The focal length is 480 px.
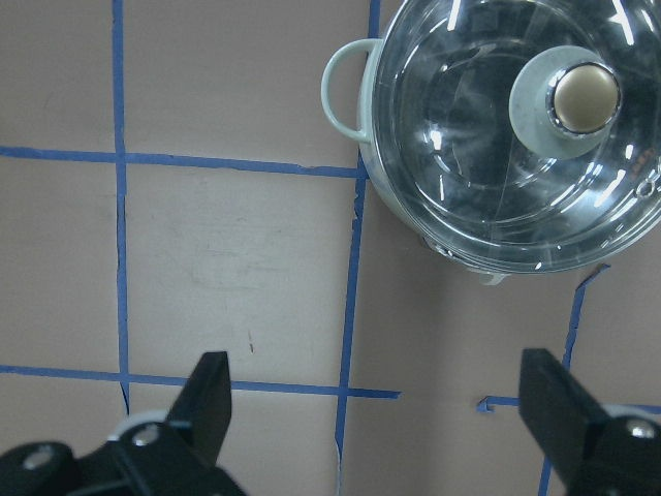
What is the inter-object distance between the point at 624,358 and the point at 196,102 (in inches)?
20.42

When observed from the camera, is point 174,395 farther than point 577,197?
Yes

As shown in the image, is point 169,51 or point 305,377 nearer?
point 169,51

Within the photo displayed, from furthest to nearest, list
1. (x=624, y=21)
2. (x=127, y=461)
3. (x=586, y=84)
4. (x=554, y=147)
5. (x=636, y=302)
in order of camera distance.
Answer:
(x=636, y=302)
(x=624, y=21)
(x=554, y=147)
(x=586, y=84)
(x=127, y=461)

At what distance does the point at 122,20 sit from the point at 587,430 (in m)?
0.496

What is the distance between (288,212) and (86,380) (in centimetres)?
28.9

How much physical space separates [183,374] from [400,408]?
0.239m

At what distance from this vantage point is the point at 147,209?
0.485m

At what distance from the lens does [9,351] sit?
1.684ft

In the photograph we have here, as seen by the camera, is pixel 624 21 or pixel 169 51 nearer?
pixel 624 21

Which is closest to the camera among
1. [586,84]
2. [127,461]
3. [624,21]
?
[127,461]

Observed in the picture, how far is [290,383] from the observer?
52.4 centimetres

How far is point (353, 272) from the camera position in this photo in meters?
0.500

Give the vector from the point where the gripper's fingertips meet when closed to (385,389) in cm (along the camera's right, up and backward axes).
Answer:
(3.9, -11.7, -36.7)

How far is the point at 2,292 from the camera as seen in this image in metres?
0.500

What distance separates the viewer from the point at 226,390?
0.469 ft

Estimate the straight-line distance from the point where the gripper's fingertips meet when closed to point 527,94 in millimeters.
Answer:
221

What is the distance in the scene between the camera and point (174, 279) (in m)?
0.500

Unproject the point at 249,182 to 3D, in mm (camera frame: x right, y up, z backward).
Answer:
(-89, 64, -481)

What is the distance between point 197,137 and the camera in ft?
1.546

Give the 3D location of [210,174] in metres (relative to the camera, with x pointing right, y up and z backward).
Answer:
(-0.128, 0.072, -0.478)

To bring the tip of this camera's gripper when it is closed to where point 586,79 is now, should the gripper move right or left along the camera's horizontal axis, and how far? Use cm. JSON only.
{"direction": "right", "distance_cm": 13.0}

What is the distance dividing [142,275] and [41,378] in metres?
0.166

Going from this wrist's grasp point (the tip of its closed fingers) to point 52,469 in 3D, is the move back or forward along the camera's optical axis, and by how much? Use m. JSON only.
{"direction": "back", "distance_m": 0.069}

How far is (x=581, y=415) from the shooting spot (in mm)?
107

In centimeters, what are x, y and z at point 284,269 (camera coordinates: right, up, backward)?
(-5.6, -2.4, -49.9)

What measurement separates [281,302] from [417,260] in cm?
14.8
